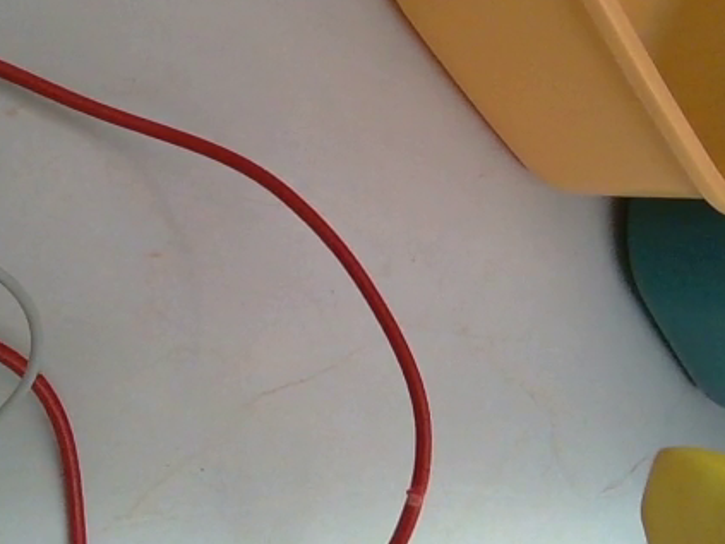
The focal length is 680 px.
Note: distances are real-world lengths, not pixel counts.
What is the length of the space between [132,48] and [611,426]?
0.228m

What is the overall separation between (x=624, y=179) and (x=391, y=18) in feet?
0.272

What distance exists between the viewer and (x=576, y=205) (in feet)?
0.849

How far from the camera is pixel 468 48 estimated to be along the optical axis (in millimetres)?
187

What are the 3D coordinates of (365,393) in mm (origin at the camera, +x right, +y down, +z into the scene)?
(1, 34, 191)

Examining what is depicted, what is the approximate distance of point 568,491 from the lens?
0.259 m

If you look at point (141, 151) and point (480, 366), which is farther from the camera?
point (480, 366)

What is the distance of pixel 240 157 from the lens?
16.0 cm

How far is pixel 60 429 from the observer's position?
133 millimetres

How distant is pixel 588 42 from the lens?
0.522 feet

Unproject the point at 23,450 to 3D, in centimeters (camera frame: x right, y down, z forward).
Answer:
(-6.8, 3.6, 13.0)

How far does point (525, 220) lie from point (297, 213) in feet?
0.320

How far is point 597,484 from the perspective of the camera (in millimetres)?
272

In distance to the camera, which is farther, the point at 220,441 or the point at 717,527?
the point at 220,441

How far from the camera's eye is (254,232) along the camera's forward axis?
0.165 metres

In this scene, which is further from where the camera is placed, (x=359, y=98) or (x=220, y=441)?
(x=359, y=98)

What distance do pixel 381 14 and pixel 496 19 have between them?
36 mm

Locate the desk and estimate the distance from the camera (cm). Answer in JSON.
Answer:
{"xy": [225, 30], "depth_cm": 15.8}
